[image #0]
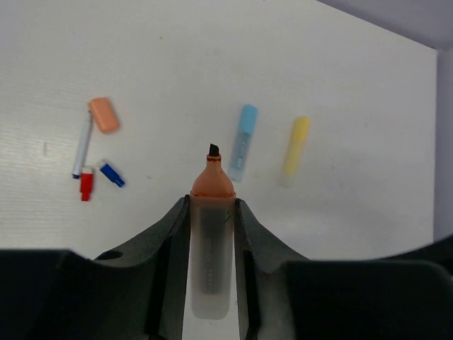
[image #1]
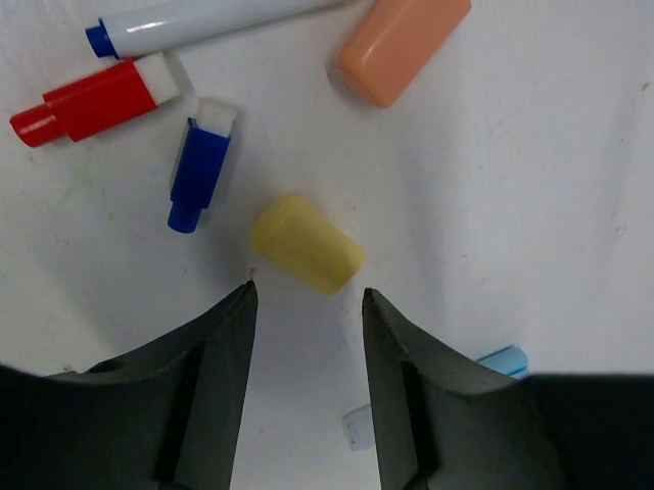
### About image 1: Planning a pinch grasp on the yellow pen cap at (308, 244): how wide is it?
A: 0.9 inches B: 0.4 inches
A

